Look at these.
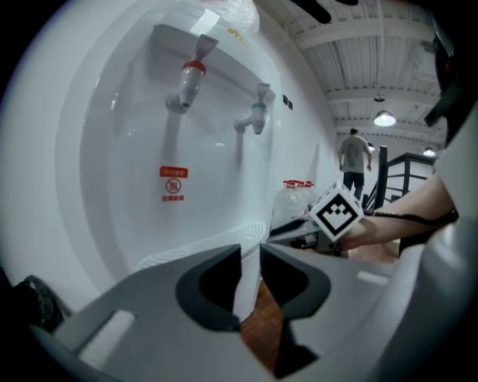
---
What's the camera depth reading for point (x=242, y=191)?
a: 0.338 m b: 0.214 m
b

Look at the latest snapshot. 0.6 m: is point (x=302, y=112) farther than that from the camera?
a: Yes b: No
a

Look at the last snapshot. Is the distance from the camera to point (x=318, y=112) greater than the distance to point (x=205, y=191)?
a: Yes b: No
a

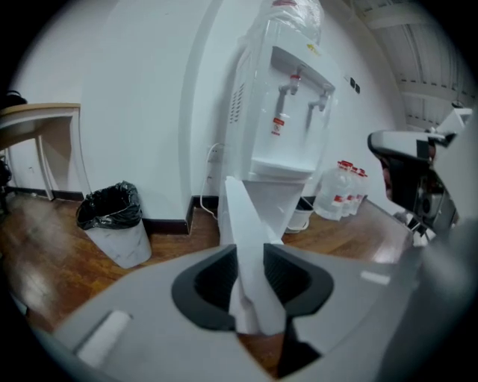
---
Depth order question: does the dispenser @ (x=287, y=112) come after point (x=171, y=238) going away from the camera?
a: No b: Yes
a

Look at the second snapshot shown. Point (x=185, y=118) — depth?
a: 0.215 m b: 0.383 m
b

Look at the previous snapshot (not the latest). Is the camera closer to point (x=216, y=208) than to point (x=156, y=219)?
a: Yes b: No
b

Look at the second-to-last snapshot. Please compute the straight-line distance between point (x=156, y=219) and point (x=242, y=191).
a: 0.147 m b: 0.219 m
a

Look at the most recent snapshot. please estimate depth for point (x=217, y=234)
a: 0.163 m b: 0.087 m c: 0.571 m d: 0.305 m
c

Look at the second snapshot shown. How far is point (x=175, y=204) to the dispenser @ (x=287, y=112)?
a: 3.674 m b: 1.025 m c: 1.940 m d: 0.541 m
d

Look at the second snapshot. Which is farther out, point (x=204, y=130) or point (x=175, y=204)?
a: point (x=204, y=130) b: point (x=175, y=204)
a

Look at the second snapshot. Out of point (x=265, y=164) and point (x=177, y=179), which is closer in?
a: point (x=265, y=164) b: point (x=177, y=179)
a

